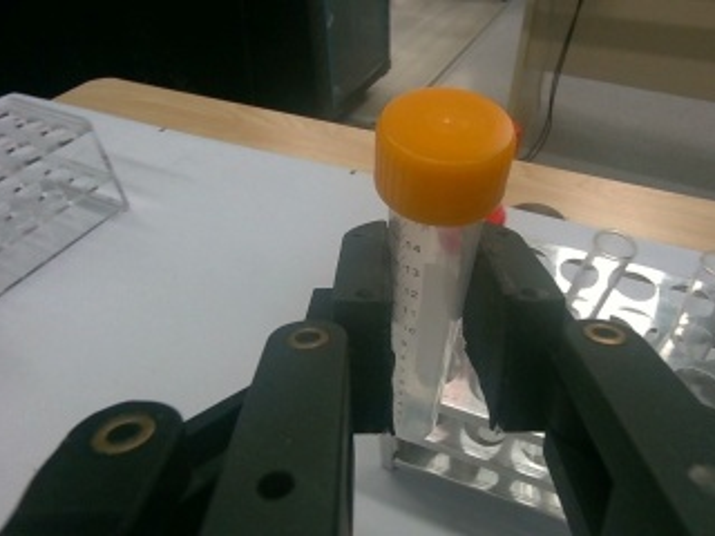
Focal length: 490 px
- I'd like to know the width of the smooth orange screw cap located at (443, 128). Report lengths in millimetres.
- I'd say 19 millimetres.
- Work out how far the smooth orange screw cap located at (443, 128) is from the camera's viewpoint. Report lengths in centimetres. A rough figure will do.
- It's about 7 centimetres away.
